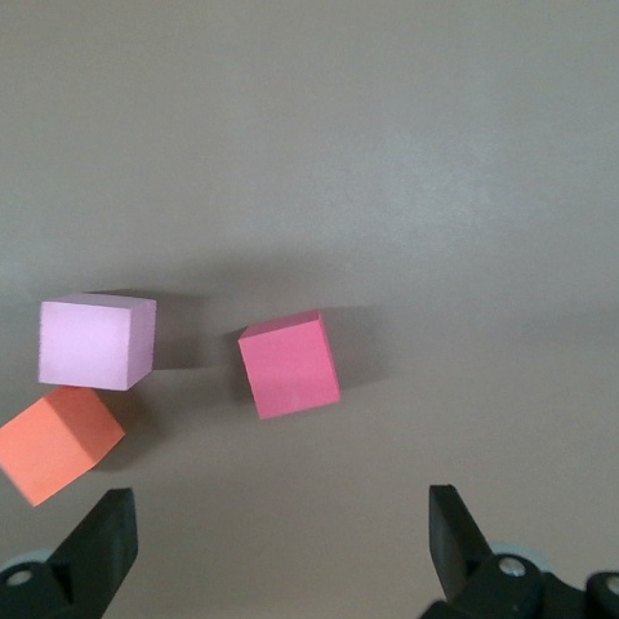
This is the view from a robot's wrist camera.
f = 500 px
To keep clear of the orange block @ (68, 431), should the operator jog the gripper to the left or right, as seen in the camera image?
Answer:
right
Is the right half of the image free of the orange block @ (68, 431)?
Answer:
yes
